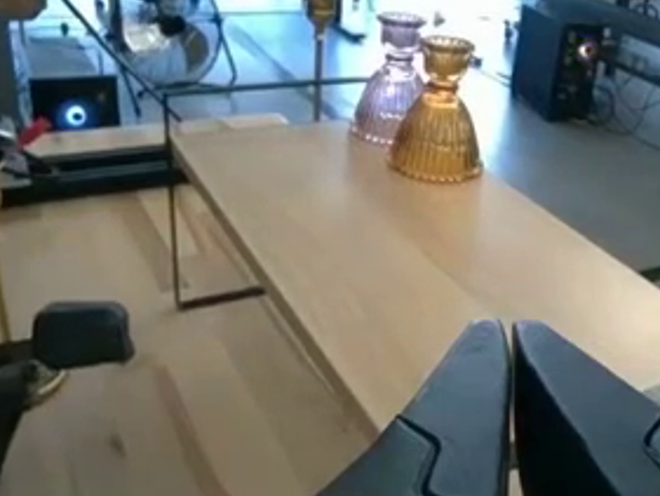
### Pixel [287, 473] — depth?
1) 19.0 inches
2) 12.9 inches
1

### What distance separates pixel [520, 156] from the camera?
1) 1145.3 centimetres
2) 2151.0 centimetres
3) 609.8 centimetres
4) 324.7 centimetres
4

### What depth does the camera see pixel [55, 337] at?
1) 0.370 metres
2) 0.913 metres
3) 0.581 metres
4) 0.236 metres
1

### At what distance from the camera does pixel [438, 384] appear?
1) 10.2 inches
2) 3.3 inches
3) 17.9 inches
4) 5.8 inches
2

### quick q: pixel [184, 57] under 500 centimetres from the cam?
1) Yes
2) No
1

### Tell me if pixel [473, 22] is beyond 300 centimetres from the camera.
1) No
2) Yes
2

